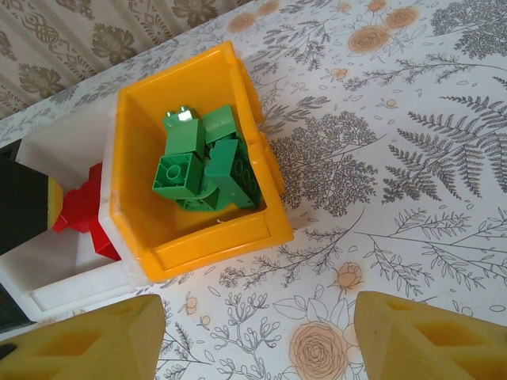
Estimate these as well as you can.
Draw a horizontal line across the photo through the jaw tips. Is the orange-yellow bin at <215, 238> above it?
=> Yes.
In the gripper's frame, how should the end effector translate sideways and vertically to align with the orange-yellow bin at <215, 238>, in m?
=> Move the gripper 0.030 m to the left and 0.058 m down.
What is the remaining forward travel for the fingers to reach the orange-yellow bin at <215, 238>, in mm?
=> Around 123 mm forward.
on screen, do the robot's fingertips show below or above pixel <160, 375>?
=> The robot's fingertips appear above pixel <160, 375> in the photo.
